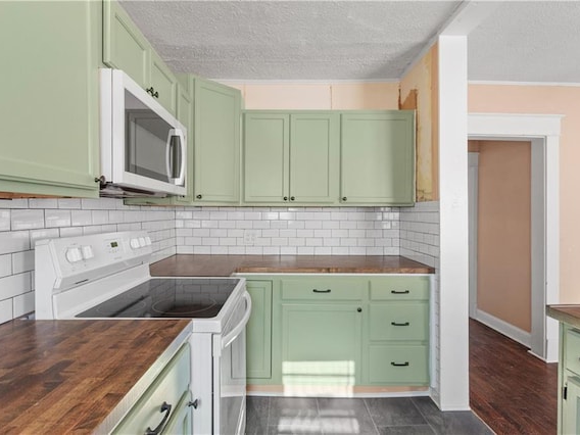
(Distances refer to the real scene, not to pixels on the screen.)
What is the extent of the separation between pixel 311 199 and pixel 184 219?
3.78ft

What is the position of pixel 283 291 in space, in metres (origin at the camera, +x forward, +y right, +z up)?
(2.30, -0.05, -0.52)

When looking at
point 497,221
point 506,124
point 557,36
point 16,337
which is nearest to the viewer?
point 16,337

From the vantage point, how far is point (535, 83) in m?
2.95

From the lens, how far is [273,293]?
7.55 feet

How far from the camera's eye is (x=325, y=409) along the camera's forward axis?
2.17m

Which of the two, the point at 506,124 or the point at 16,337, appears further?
the point at 506,124

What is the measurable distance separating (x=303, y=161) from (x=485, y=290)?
287cm

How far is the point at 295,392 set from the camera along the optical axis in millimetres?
2328

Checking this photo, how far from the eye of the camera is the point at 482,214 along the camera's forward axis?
4041mm

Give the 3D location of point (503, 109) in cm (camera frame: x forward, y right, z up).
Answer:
(295, 188, 95)

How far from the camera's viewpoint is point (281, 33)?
6.87 ft

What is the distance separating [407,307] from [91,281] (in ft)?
6.33

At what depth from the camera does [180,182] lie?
5.62ft

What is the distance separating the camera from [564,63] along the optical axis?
2602mm

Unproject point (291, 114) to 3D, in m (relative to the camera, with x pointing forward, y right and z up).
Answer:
(2.62, 0.01, 0.82)

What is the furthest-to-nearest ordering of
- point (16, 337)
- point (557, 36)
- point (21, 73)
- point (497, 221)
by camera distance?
1. point (497, 221)
2. point (557, 36)
3. point (16, 337)
4. point (21, 73)

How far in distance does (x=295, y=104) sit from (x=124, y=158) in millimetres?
1965

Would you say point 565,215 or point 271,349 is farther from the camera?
point 565,215

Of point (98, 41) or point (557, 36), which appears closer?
point (98, 41)

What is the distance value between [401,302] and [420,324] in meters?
0.20

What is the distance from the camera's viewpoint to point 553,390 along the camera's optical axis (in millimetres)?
2462

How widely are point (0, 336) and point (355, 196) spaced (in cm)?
223
